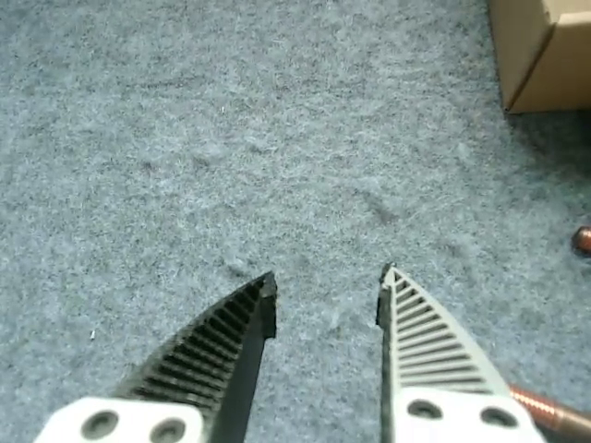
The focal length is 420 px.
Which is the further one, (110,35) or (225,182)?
(110,35)

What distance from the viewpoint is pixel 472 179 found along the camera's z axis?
16.7 cm

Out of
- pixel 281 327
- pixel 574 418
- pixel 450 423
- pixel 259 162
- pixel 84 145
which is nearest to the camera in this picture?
pixel 450 423

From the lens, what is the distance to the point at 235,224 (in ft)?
0.595

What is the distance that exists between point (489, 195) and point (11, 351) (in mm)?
214

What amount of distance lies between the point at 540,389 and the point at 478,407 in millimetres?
87

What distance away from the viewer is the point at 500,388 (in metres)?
0.083

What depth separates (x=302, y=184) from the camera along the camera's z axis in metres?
0.181

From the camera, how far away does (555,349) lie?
145mm

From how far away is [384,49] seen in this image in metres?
0.193

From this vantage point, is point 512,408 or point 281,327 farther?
point 281,327

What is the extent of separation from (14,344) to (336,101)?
18.0cm

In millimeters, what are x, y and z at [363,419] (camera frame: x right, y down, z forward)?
(24, 71, 150)

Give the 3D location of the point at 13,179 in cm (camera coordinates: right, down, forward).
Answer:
(-14.3, -2.1, 21.2)

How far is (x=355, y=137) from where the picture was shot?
0.599 ft

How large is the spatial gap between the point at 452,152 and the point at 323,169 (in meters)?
0.053

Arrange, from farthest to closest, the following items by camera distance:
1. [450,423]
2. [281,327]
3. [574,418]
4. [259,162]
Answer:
[259,162] > [281,327] > [574,418] > [450,423]

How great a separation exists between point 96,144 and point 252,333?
14.7cm

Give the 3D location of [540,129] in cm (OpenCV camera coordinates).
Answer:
(9.9, -3.7, 16.8)

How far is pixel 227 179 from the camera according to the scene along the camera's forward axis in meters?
0.189

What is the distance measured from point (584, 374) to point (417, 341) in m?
0.086

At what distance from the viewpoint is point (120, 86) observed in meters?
0.216

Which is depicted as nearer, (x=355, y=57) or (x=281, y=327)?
(x=281, y=327)
